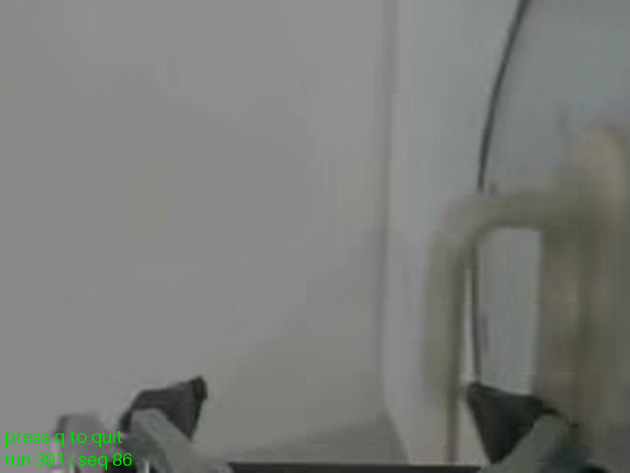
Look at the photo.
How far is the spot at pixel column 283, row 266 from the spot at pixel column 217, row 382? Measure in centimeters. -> 10.8 cm.
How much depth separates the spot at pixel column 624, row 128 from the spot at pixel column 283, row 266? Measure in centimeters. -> 33.2 cm.
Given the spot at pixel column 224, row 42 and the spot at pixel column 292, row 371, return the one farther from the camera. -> The spot at pixel column 292, row 371.
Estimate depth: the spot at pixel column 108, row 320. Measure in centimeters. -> 53.9 cm.
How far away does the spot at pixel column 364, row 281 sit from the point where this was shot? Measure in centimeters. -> 55.4 cm.
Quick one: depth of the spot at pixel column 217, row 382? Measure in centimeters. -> 56.7 cm.
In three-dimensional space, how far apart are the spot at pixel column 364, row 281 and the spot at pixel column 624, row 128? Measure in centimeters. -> 35.4 cm.
